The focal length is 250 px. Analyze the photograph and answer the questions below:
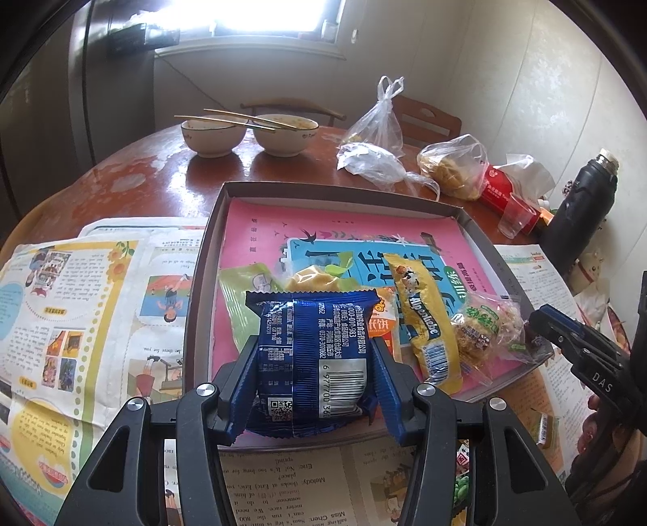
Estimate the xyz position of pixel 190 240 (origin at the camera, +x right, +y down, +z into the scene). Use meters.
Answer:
(-0.124, -0.035, 0.218)

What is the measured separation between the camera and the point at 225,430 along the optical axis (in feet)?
0.204

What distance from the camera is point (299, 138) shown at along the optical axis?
35.2 centimetres

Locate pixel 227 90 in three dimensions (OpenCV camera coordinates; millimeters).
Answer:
(-436, -888, 885)

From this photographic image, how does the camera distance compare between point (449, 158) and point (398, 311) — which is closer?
point (398, 311)

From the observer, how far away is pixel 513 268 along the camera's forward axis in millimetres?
303

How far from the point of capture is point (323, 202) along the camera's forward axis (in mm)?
263

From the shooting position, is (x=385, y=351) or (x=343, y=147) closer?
(x=385, y=351)

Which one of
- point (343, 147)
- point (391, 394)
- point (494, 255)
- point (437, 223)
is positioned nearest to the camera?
point (391, 394)

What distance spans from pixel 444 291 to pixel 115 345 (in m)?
0.290

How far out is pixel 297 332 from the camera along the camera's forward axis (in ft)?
0.356

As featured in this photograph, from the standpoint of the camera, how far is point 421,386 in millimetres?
77

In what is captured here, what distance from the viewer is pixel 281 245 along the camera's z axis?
0.221 m

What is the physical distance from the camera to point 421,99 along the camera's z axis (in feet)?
3.466

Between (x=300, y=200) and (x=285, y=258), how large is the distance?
8.1cm

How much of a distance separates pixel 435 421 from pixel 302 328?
0.224ft

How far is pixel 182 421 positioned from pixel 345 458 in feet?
0.363
